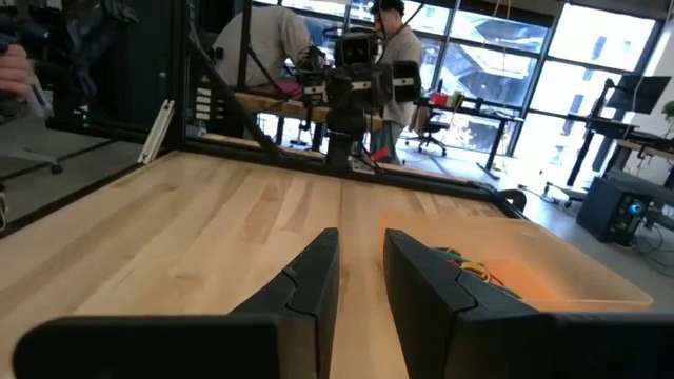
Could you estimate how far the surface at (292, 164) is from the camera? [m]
0.75 metres.
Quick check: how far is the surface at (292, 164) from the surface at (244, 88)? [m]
1.14 metres.
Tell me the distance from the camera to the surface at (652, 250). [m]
2.77 metres.
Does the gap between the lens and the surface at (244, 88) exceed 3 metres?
No.
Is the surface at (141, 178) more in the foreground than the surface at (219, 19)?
Yes.
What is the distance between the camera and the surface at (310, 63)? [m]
1.57 metres.
